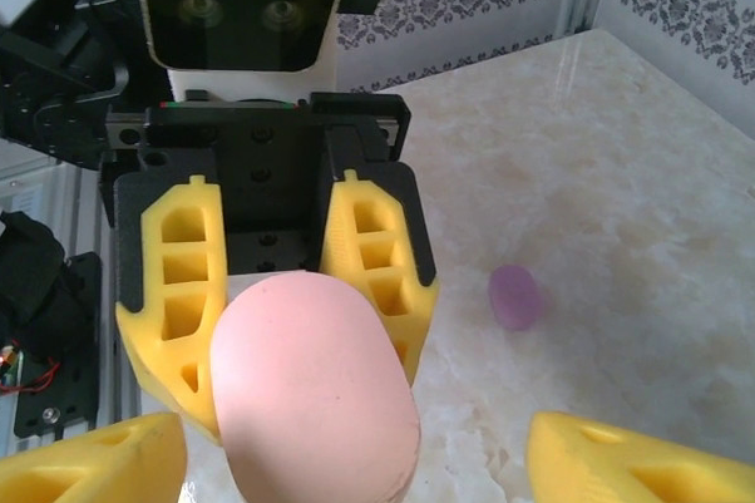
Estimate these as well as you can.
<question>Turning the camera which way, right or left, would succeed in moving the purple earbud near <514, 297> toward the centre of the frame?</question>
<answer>Right.</answer>
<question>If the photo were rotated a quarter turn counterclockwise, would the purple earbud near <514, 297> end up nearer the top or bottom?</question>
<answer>Top.</answer>
